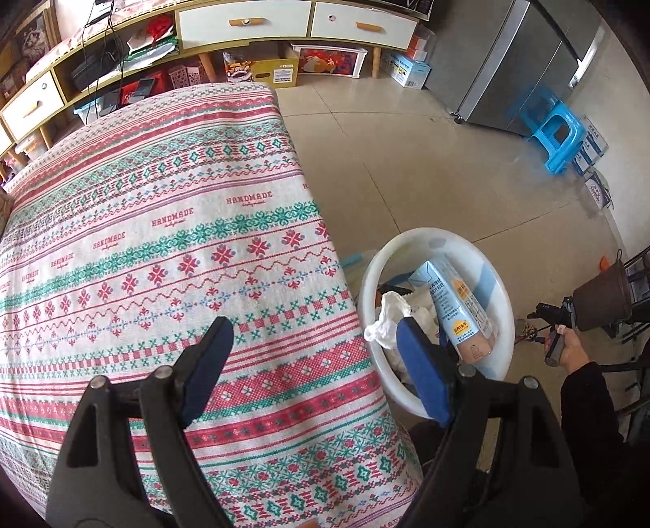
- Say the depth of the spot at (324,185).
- It's 63.7 centimeters away.
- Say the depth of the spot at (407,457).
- It's 14.2 centimeters away.
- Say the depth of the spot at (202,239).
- It's 18.2 centimeters away.
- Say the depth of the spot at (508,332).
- It's 20.2 centimeters away.
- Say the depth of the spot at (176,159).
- It's 21.2 centimeters away.
